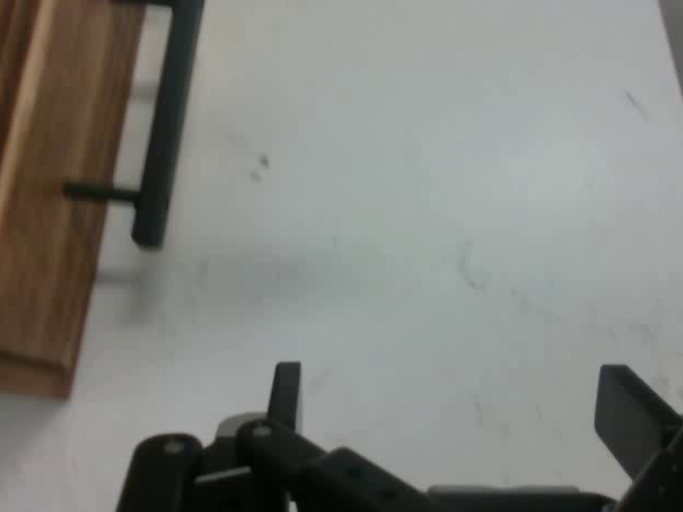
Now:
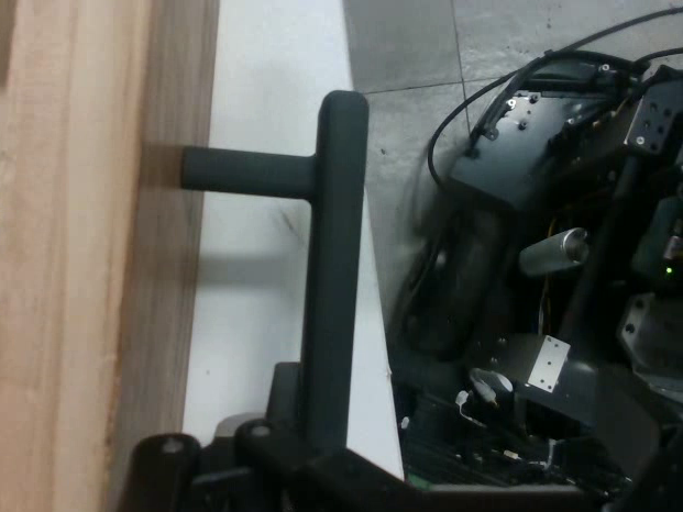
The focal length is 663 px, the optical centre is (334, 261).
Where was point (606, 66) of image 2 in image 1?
out of view
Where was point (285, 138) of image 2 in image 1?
[635, 54]
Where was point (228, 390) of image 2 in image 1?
[608, 202]
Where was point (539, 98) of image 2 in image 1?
out of view
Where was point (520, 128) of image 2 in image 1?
out of view
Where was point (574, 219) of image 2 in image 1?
out of view
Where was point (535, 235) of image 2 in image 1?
out of view
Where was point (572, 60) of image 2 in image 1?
out of view
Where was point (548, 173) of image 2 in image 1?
out of view
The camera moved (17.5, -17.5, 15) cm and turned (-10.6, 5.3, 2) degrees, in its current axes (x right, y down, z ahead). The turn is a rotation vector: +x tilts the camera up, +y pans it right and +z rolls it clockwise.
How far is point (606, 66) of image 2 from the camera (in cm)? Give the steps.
In image 1: out of view, so can't triangulate
Estimated depth ≈ 74.9 cm
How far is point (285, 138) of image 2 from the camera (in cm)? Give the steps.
In image 1: (635, 54)
Lens distortion: small
Without the rotation = (635, 54) rotated by (10.6, -5.3, -2) degrees = (574, -90)
Disparity in x = 574 − 285 = 289 px
Pixels from centre = 574 − 334 = 240 px
Depth = (focal length × move right − pixels from centre × move ahead) ÷ disparity = (663 × 17.5 − 240 × 15) ÷ 289 = (11602.5 − 3600) ÷ 289 = 8002.5 ÷ 289 = 27.7 cm
